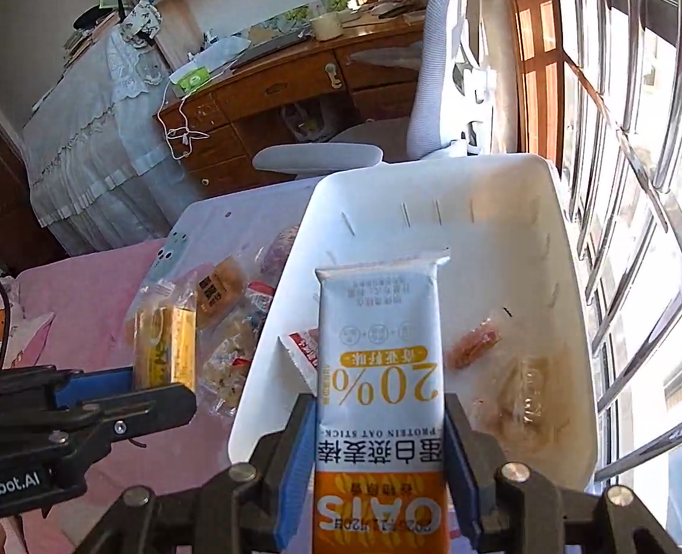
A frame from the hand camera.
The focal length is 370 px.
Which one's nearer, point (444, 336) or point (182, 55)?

point (444, 336)

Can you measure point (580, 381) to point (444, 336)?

145 mm

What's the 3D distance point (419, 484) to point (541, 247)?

318 mm

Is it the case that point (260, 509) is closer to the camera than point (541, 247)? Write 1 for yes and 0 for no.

1

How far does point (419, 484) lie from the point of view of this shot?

91 mm

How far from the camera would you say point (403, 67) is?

905 mm

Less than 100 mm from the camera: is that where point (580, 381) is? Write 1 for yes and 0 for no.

0

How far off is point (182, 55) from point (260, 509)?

1847 mm

